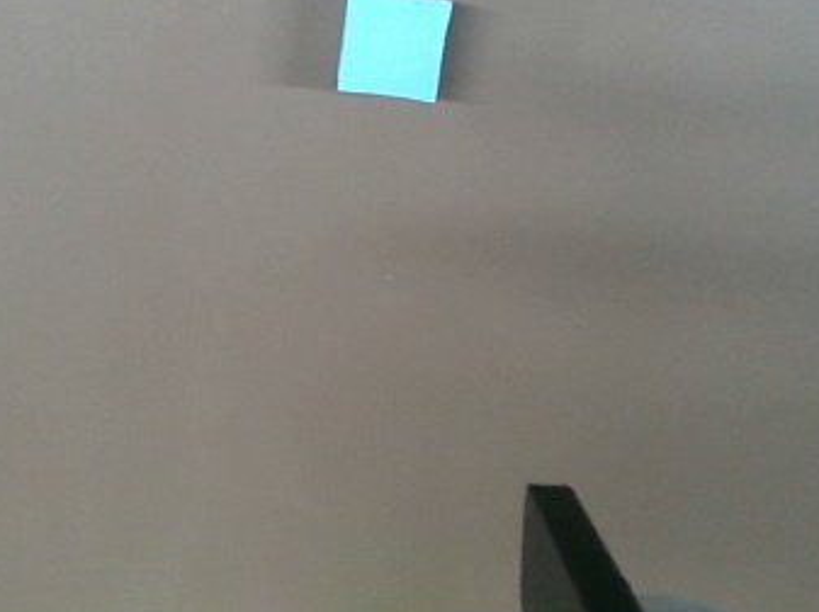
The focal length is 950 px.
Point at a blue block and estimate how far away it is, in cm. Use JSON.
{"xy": [392, 32], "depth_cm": 53.9}
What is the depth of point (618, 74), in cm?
59.8
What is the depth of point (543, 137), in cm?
60.9
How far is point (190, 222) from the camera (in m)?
0.631
